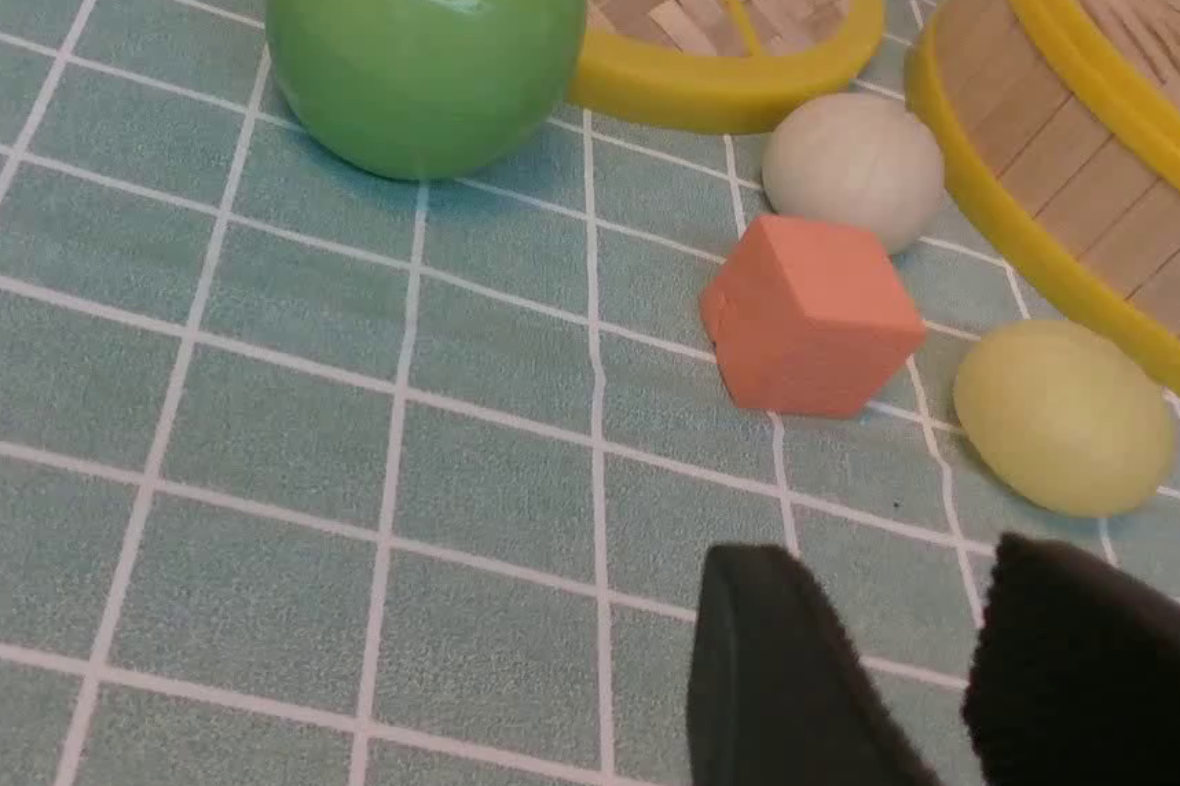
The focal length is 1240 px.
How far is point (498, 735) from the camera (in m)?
0.234
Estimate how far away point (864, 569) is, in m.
0.295
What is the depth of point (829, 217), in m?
0.355
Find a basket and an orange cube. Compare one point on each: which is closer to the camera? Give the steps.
Basket: pixel (1102, 50), depth ≈ 37.1 cm
Orange cube: pixel (809, 311), depth ≈ 29.5 cm
Compare the depths: 29.5 < 37.1
Closer: orange cube
